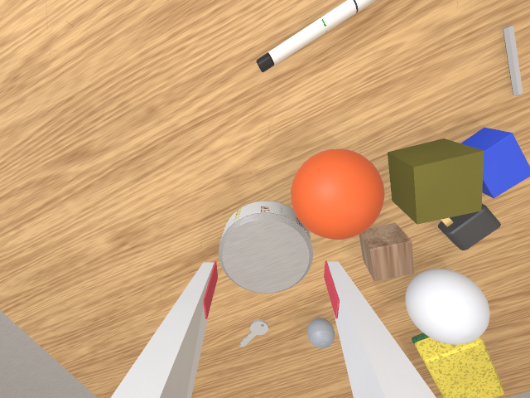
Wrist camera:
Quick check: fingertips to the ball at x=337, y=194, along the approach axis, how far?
about 1.1 inches

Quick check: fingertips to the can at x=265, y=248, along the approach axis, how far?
about 2.4 inches

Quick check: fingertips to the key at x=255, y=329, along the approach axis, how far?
about 3.6 inches

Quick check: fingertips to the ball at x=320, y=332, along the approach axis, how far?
about 2.7 inches

